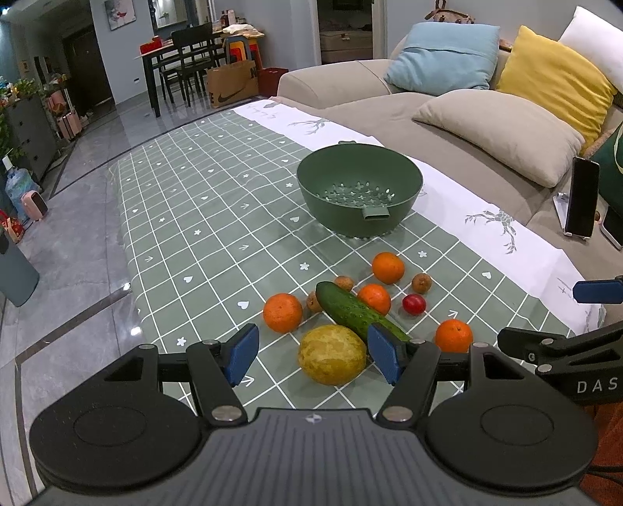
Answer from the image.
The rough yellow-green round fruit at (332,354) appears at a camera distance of 26.1 centimetres.
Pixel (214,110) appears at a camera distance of 222.0 centimetres.
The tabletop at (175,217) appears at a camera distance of 51.4 centimetres.
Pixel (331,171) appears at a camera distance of 50.7 centimetres.
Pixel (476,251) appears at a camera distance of 40.6 centimetres.
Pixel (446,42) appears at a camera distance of 82.5 centimetres.
